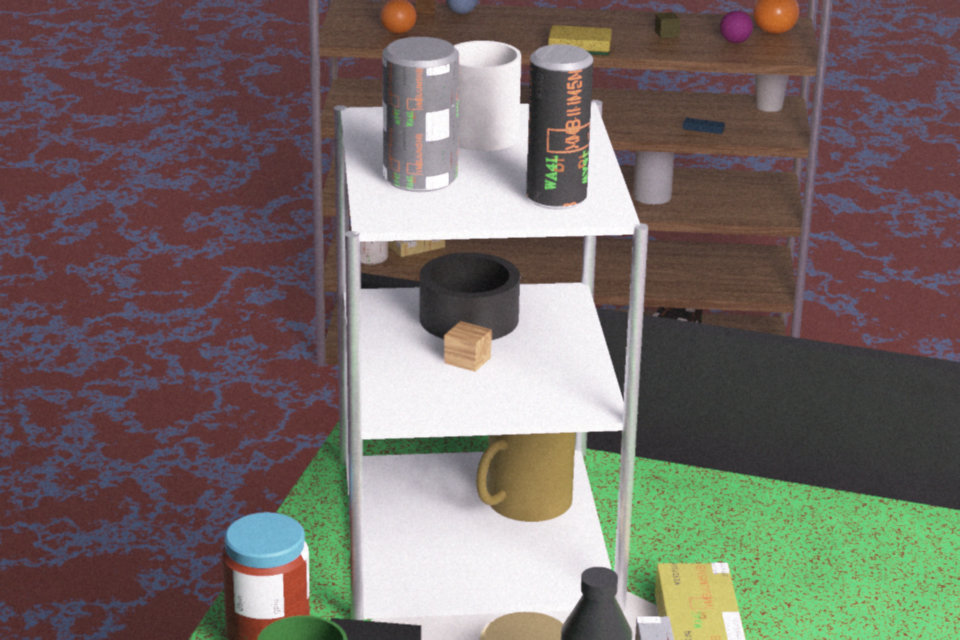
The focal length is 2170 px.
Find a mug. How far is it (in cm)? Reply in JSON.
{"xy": [528, 475], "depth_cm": 211.5}
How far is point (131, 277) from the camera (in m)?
4.288
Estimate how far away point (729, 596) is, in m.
1.985
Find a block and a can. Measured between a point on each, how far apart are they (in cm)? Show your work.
Block: at (467, 346), depth ~ 200.0 cm
Can: at (420, 114), depth ~ 185.5 cm
Gap across the image ~ 20.4 cm
Depth gap = 200.0 - 185.5 = 14.5 cm
Total distance = sqrt(gap across the image**2 + depth gap**2) = sqrt(20.4**2 + 14.5**2) = 25.0 cm
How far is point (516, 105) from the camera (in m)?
1.975
